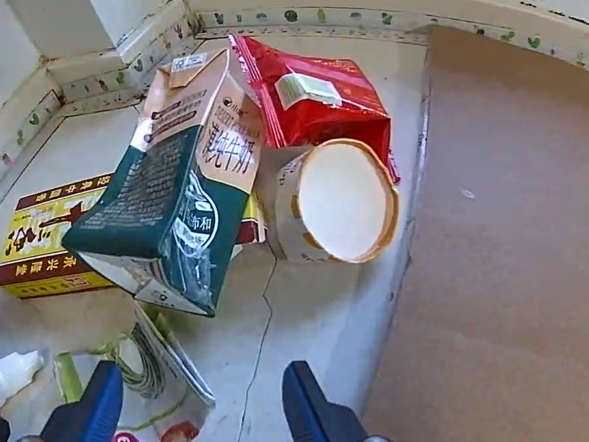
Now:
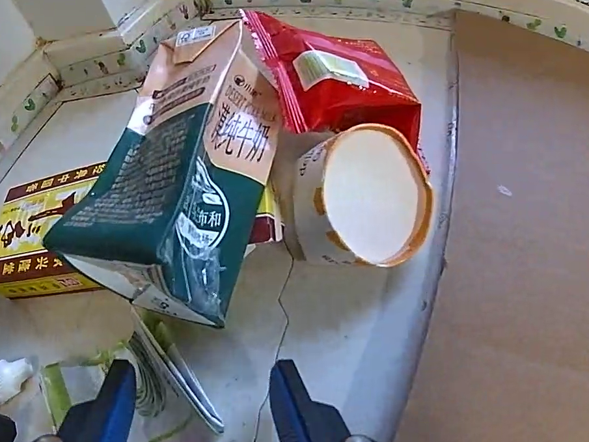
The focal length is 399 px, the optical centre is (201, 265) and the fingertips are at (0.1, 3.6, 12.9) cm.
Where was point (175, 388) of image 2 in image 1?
[173, 369]
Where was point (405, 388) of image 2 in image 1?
[374, 369]
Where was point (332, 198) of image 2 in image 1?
[307, 204]
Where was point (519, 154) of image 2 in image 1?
[488, 161]
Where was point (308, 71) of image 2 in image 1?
[287, 92]
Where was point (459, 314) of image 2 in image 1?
[425, 304]
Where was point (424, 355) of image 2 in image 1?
[391, 340]
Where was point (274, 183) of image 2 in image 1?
[258, 192]
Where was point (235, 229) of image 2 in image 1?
[224, 232]
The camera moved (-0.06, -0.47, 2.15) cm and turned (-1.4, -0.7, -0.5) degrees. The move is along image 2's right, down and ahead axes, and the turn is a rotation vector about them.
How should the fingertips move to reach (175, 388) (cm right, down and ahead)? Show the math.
Match in image 1: (173, 369)
Lens distortion: small
Without the rotation = (173, 369) rotated by (1.4, 0.7, 0.5) degrees = (177, 358)
Shift in y = 358 − 388 = -30 px
Pixels from centre = 358 − 265 = 93 px
Depth = (focal length × move down − pixels from centre × move ahead) ÷ shift = (399 × (-0.47) − 93 × 2.15) ÷ (-30) = (-187.53 − 199.95) ÷ (-30) = -387.48 ÷ (-30) = 12.9 cm
Right of the camera = (x − centre x) × depth ÷ focal length = (175 − 201) × 12.9 ÷ 399 = -0.8 cm
Down from the camera = (y − centre y) × depth ÷ focal length = (388 − 265) × 12.9 ÷ 399 = 4.0 cm
Offset = (right, down, depth) − fingertips = (-0.8, 4.0, 12.9) − (0.1, 3.6, 12.9) = (-0.9, 0.4, 0.0) cm
Would the fingertips close on that exact spot? yes
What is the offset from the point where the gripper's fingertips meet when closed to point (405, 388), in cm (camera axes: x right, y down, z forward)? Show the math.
Match in image 1: (374, 369)
Lens distortion: too large to triangulate
Depth by eye ≈ 11.5 cm
Right of the camera ≈ 6.7 cm
Down from the camera ≈ 4.1 cm
Offset = (right, down, depth) − fingertips = (6.7, 4.1, 11.5) − (0.1, 3.6, 12.9) = (6.6, 0.5, -1.4) cm
Would the fingertips close on that exact spot? no
